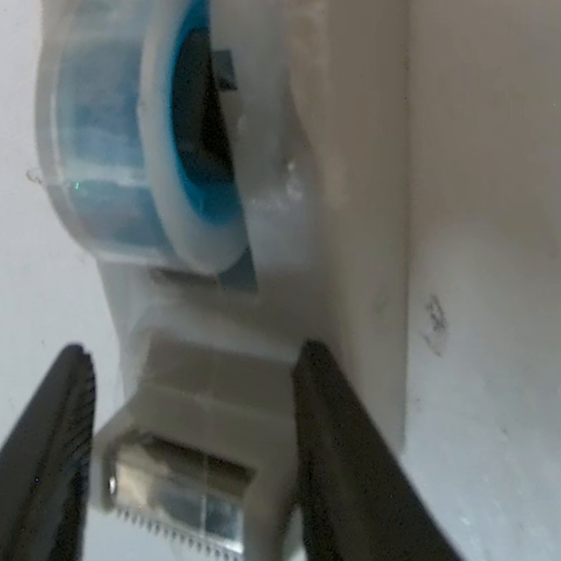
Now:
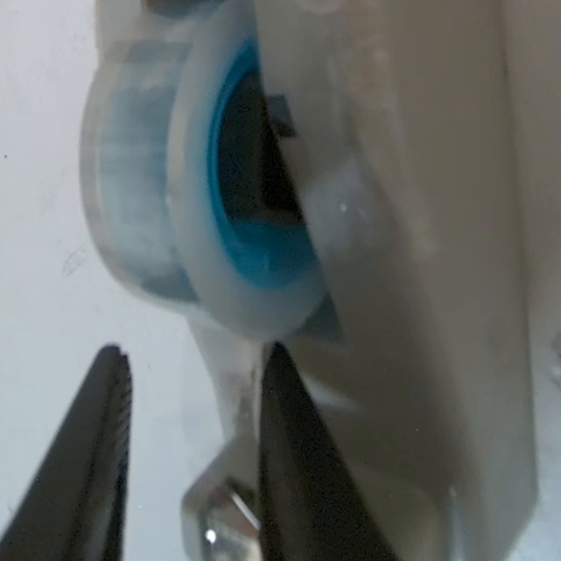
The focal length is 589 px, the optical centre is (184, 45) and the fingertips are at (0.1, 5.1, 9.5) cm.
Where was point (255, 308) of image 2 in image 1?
[201, 243]
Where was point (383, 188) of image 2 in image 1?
[311, 140]
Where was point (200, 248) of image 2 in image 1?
[159, 185]
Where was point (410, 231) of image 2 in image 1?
[328, 181]
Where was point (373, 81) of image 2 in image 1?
[311, 41]
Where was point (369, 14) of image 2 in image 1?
out of view
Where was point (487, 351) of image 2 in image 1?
[374, 307]
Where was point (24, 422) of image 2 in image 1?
out of view
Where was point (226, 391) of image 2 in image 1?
[136, 346]
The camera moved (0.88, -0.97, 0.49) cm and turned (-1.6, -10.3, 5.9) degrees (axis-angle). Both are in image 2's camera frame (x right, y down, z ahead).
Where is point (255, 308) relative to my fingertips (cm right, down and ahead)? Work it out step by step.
In image 1: (201, 243)
Lens distortion: small
Corrected for the turn = (201, 243) rotated by (1.6, 10.3, -5.9) degrees = (328, 221)
Parallax in y = 221 - 308 = -87 px
Pixels from centre = 221 - 45 = 176 px
Depth = (focal length * move down - pixels from centre * move ahead) / parallax = (589 * (-0.97) - 176 * 0.49) / (-87) = (-571.33 - 86.24) / (-87) = -657.57 / (-87) = 7.6 cm
Right of the camera ~ 0.9 cm
Down from the camera ~ 3.1 cm
From the fingertips = (right, down, depth) - fingertips = (0.9, 3.1, 7.6) - (0.1, 5.1, 9.5) = (0.8, -2.0, -1.9) cm
Between the fingers? no
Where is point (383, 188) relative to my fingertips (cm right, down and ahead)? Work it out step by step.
In image 1: (311, 140)
Lens distortion: small
Corrected for the turn = (311, 140) rotated by (1.6, 10.3, -5.9) degrees = (436, 108)
Parallax in y = 108 - 188 = -80 px
Pixels from centre = 108 - 45 = 63 px
Depth = (focal length * move down - pixels from centre * move ahead) / parallax = (589 * (-0.97) - 63 * 0.49) / (-80) = (-571.33 - 30.87) / (-80) = -602.2 / (-80) = 7.5 cm
Right of the camera = (x - centre x) * depth / focal length = (383 - 184) * 7.5 / 589 = 2.5 cm
Down from the camera = (y - centre y) * depth / focal length = (188 - 45) * 7.5 / 589 = 1.8 cm
From the fingertips = (right, down, depth) - fingertips = (2.5, 1.8, 7.5) - (0.1, 5.1, 9.5) = (2.4, -3.3, -2.0) cm
Between the fingers? no
